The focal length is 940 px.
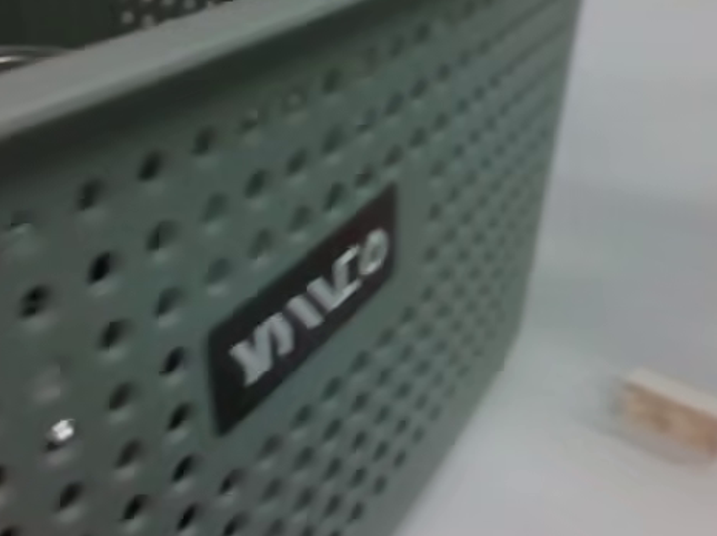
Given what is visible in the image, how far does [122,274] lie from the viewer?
0.12 meters

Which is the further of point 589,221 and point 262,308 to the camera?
point 589,221

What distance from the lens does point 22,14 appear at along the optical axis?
37.2cm

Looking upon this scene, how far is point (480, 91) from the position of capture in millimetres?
203

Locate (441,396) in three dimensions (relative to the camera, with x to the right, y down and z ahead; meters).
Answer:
(0.021, 0.032, 0.239)

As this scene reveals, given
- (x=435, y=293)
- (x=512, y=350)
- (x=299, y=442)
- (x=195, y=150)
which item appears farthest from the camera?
(x=512, y=350)

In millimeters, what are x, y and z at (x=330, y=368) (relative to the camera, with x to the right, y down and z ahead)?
(-5, 19, 173)

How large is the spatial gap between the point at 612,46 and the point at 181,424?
563 millimetres

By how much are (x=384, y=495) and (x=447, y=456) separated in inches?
2.55

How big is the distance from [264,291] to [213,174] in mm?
26

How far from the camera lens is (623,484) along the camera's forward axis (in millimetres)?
278

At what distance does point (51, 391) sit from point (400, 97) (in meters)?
0.08

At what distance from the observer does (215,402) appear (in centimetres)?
14.2

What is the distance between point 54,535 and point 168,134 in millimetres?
54

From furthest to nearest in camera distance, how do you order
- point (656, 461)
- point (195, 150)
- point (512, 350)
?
point (512, 350)
point (656, 461)
point (195, 150)

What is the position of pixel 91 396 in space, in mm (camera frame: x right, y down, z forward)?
(-34, 17, 119)

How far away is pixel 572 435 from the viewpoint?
0.969 ft

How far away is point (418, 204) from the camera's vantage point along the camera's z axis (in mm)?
188

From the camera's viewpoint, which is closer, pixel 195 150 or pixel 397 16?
pixel 195 150

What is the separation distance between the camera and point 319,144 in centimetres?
14.7

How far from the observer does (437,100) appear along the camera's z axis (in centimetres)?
18.2

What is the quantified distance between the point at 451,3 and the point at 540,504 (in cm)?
15.2

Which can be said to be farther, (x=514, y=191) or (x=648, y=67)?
(x=648, y=67)
